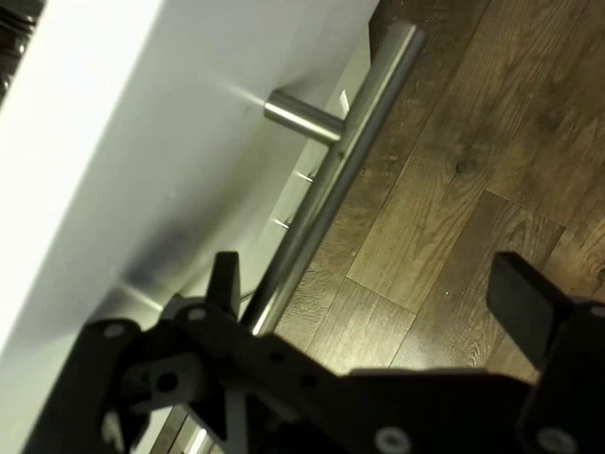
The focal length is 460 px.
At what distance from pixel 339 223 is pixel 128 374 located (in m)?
0.835

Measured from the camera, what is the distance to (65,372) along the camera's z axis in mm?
91

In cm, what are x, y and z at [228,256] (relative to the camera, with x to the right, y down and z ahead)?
(-2.4, 1.0, 15.0)

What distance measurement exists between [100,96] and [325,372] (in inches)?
2.62

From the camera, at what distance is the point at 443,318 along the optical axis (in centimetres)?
88.3

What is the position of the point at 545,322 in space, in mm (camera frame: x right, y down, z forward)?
(67, 26, 131)

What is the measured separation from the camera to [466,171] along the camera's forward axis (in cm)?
87.4

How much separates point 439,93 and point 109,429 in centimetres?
90.2

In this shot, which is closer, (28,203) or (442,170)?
(28,203)

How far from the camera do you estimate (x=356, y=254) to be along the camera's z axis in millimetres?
917

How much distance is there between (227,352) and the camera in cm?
9.4

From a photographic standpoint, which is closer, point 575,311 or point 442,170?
point 575,311

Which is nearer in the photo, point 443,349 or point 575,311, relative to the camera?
point 575,311

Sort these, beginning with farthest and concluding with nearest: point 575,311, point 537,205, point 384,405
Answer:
1. point 537,205
2. point 575,311
3. point 384,405

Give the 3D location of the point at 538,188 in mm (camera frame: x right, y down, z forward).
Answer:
(421, -68, 849)

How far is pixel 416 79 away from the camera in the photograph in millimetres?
895

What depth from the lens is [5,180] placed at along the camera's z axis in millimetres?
84

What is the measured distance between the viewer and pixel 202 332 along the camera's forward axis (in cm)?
10.7

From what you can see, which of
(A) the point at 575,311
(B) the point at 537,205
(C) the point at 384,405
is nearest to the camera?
(C) the point at 384,405

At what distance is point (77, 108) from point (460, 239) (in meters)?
0.862

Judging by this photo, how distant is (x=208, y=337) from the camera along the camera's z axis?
0.344ft

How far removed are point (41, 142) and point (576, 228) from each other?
3.023ft

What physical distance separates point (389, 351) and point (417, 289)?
132 mm
